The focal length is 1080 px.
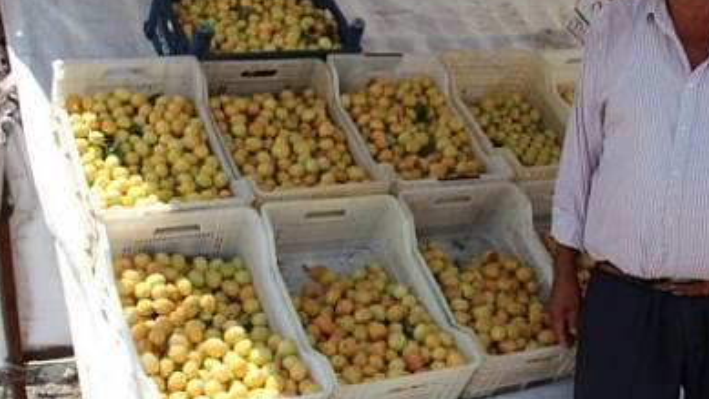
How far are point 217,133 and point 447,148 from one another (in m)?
0.78

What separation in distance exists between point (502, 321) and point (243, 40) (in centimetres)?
141

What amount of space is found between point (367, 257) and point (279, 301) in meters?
0.55

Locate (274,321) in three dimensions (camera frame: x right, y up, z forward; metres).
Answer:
(-0.22, -0.34, 3.01)

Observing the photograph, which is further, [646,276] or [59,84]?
[59,84]

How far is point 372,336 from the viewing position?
301cm

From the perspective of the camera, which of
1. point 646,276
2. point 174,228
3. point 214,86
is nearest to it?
point 646,276

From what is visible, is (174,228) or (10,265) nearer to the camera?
(174,228)

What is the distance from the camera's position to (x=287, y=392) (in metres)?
2.70

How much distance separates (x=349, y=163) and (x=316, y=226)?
28 cm

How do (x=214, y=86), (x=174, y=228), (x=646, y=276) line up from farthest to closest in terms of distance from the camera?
(x=214, y=86) > (x=174, y=228) > (x=646, y=276)

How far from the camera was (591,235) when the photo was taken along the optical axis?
2722mm

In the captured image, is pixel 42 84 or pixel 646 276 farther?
pixel 42 84

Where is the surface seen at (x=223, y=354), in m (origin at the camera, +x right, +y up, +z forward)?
(-0.34, -0.40, 2.85)

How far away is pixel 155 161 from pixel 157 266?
366 mm

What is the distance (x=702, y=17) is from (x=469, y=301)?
3.65 feet

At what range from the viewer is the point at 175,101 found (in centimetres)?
350

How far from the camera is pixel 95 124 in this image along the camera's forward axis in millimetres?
3349

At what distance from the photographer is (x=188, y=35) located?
3684 mm

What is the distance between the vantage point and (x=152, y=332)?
9.34 ft

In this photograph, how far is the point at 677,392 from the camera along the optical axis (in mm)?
2704

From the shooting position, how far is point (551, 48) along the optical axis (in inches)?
180

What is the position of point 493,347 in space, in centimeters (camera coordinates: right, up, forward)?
(39, -42, 304)
